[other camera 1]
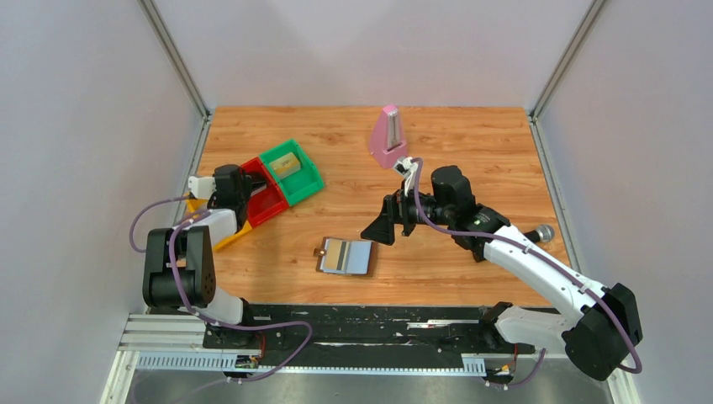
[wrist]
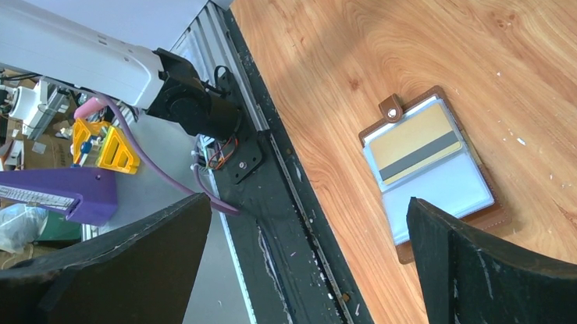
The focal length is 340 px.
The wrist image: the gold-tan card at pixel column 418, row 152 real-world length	85 millimetres
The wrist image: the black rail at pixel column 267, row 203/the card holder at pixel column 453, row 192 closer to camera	The card holder
